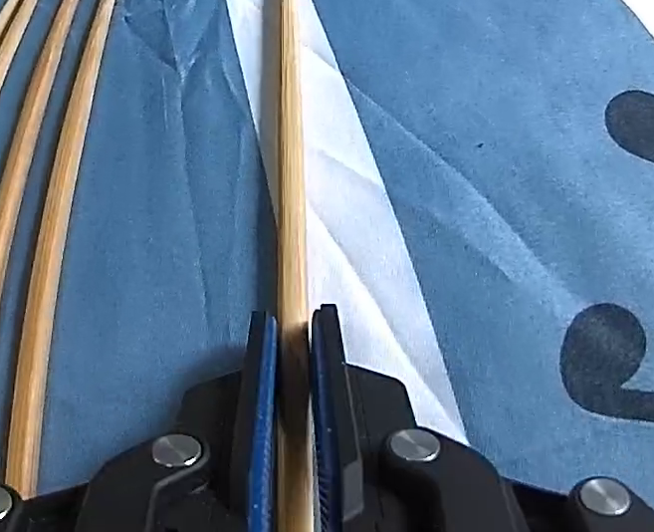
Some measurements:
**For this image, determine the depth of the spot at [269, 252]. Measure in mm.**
148mm

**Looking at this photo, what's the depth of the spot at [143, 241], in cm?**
15.4cm

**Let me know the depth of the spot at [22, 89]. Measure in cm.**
19.0cm

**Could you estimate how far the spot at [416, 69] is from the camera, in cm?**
17.2cm

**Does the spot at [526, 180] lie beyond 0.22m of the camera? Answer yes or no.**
no

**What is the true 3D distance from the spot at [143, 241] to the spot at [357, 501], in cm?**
10.3cm

